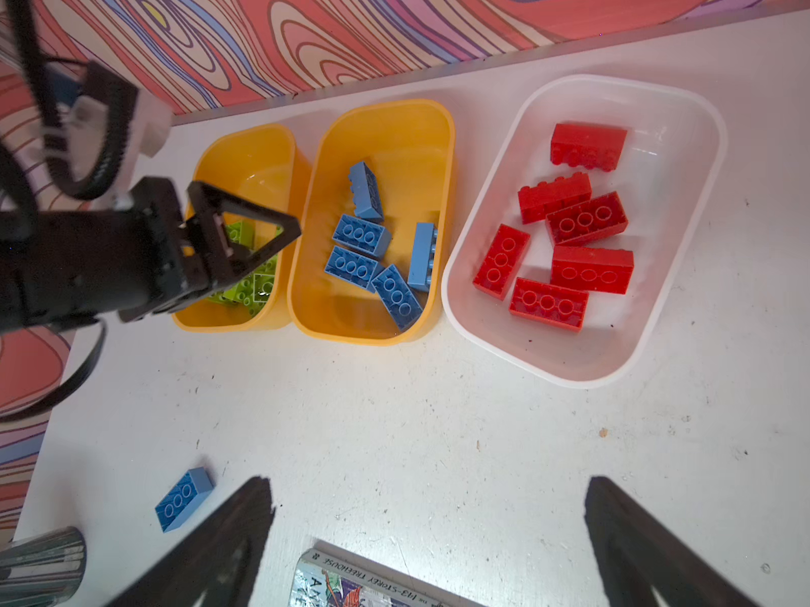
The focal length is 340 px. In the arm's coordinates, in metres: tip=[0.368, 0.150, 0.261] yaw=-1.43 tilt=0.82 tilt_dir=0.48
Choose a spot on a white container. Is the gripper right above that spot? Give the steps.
White container: pixel (663, 178)
Going straight down, the gripper lands at: (507, 435)
Gap right in the image ≈ 0.161 m
Gap up in the image ≈ 0.215 m
Image right, in the arm's axes = (cos(yaw), sin(yaw)) = (cos(-1.43), sin(-1.43)) = (0.140, -0.990)
Image up, in the arm's axes = (-sin(yaw), cos(yaw)) = (0.990, 0.140)
Move = gap right × image right + gap up × image up = 0.161 × (0.140, -0.990) + 0.215 × (0.990, 0.140) = (0.235, -0.129) m
Goal = tip + move = (0.368, 0.150) + (0.235, -0.129) = (0.603, 0.021) m
Distance to move = √(0.235² + (-0.129)²) = 0.268 m
Lined up (within 0.02 m)? 0.268 ≥ 0.02, so no
